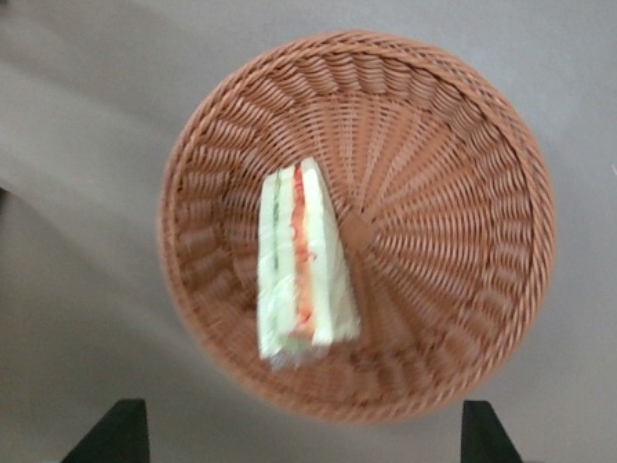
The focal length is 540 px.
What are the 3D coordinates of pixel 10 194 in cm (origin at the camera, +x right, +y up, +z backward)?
(-26.1, 3.3, -49.0)

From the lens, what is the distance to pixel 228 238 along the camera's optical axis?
454mm

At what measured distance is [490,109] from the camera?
1.192 feet

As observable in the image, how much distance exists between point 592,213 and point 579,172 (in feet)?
0.117

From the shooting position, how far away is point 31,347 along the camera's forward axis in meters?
0.517

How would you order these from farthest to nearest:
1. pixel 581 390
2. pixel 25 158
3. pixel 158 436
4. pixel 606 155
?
pixel 158 436
pixel 25 158
pixel 581 390
pixel 606 155

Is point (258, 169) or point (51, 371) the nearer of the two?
point (258, 169)

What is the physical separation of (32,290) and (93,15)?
0.814ft

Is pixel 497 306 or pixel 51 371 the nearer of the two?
pixel 497 306

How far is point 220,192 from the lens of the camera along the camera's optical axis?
1.456ft

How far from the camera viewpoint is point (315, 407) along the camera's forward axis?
1.390ft

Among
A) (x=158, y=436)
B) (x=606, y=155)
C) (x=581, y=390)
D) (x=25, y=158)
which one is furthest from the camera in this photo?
(x=158, y=436)

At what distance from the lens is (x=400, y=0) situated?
15.99 inches

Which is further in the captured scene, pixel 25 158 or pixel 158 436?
pixel 158 436

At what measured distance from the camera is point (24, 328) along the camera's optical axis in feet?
1.687

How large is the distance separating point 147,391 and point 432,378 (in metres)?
0.266

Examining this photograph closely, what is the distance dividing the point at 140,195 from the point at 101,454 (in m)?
0.370

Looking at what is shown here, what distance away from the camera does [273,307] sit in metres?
0.361

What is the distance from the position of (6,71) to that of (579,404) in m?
0.564

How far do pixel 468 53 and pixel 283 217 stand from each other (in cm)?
19.0

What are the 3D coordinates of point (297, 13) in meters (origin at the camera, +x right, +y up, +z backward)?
(-0.008, 0.170, -0.420)

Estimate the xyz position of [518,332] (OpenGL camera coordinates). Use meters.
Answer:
(0.155, -0.075, -0.384)

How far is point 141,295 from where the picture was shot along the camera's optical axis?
0.489m
